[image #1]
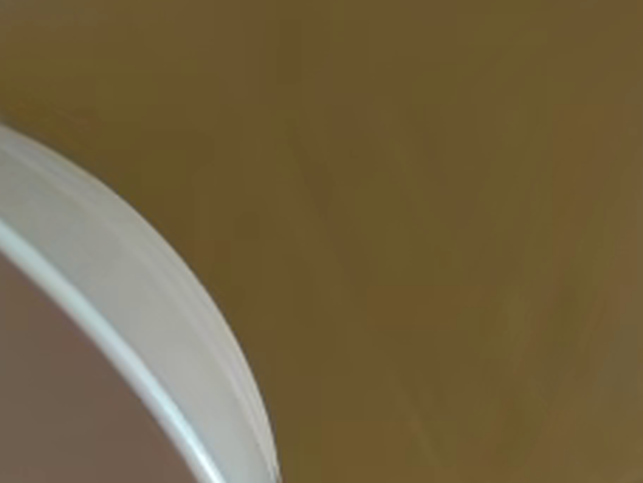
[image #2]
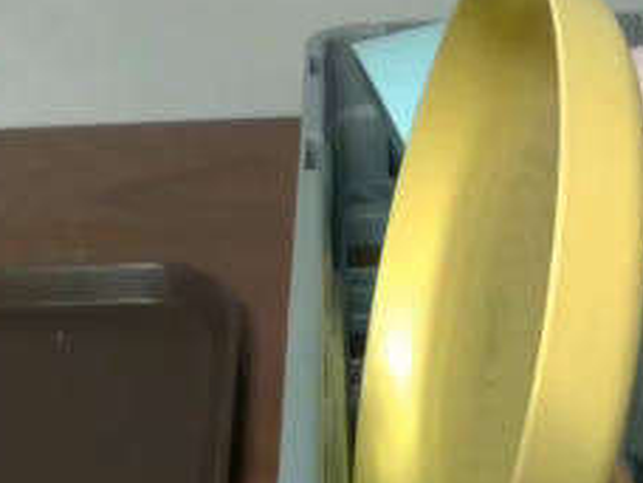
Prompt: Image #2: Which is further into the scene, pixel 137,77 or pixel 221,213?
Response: pixel 137,77

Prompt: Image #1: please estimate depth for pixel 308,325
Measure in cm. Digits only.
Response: 46.3

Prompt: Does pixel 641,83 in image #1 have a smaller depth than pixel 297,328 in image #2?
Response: No.

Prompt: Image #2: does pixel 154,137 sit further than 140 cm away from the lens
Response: No.

